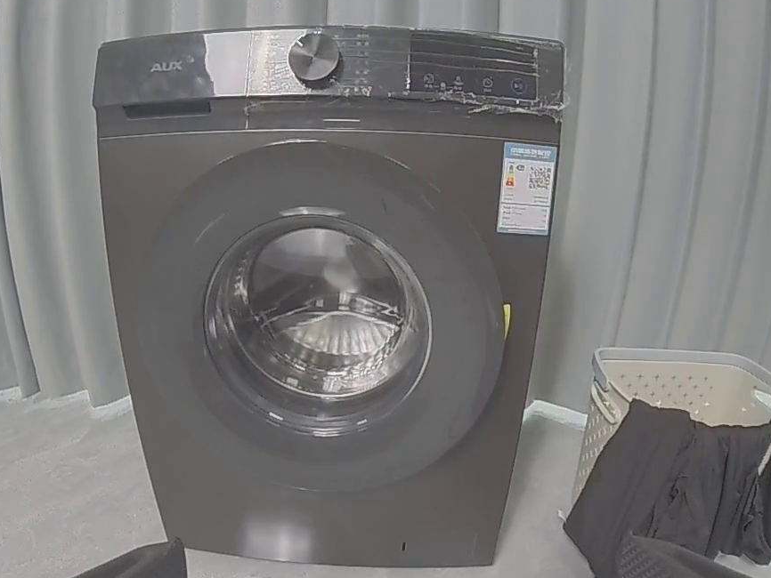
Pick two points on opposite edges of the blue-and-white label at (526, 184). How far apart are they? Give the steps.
Real span ≈ 11.0 cm
Opposite edges: (522, 233), (531, 144)
Apparent span = √((531 - 522)² + (233 - 144)²) = 89 px
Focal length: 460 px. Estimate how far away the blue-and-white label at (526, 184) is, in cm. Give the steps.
Distance = focal length × real span / apparent span = 460 × 11.0 / 89 = 56.9 cm
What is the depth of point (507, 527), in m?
0.882
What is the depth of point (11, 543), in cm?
70.1
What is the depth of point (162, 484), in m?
0.702
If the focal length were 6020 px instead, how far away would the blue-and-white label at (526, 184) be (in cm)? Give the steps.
Distance = focal length × real span / apparent span = 6020 × 11.0 / 89 = 744.0 cm
